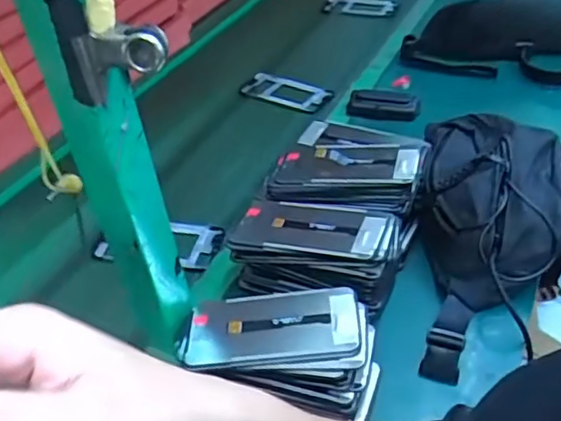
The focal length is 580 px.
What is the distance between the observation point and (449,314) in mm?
582

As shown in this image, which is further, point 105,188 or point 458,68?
point 458,68

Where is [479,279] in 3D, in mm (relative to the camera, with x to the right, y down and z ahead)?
(208, 72, 604)

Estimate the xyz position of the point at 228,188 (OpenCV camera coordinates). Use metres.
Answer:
(-0.082, -0.034, 0.904)

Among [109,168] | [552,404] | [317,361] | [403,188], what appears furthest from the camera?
[403,188]

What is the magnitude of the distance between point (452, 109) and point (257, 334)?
23.07 inches

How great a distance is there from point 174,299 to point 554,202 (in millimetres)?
405

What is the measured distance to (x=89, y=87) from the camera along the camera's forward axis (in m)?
0.382

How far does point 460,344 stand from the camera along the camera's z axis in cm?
53.8

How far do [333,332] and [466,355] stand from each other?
0.148 metres

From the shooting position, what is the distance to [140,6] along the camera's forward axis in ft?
3.792

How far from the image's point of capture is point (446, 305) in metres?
0.594

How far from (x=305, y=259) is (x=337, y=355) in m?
0.120

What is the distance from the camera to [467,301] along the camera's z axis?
0.596 metres

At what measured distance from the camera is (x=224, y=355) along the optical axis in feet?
1.678

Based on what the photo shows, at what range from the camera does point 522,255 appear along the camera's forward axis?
1.944ft

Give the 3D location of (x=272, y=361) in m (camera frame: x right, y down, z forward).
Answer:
(-0.007, 0.131, 0.503)

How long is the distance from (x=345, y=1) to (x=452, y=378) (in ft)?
3.306

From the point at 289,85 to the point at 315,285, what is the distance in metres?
0.506

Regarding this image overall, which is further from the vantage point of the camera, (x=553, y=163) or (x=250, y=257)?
(x=553, y=163)

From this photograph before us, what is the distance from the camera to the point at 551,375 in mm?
338

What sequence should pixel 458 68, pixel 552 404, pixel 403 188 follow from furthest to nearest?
pixel 458 68 → pixel 403 188 → pixel 552 404

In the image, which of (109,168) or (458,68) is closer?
(109,168)
